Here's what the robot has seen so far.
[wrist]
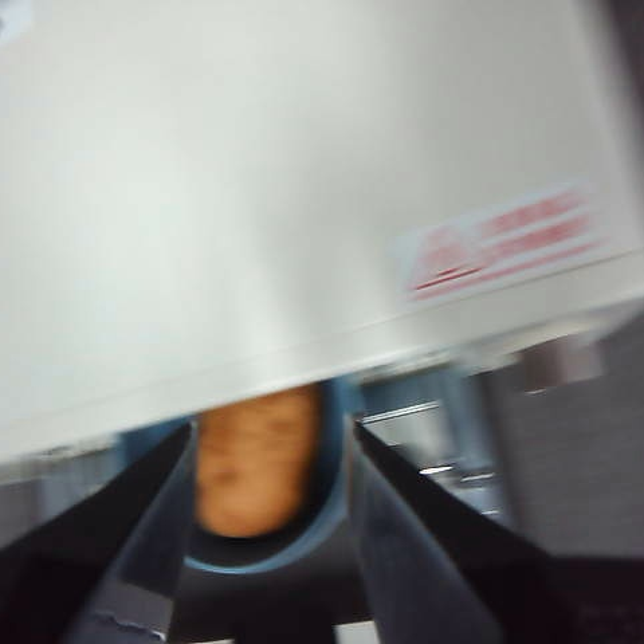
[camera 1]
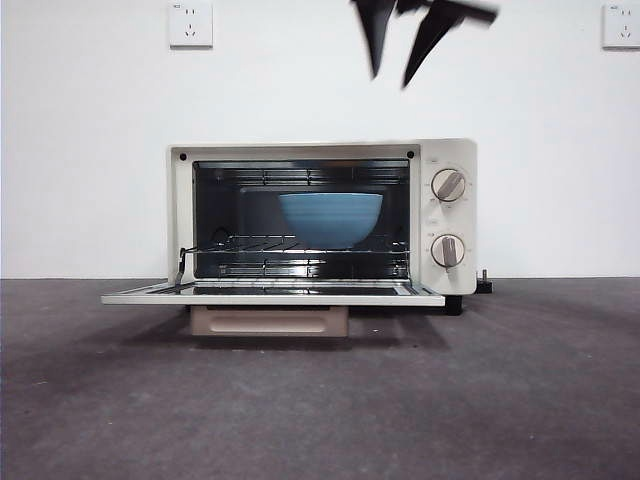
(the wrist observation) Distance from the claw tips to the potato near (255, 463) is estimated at 14 centimetres.
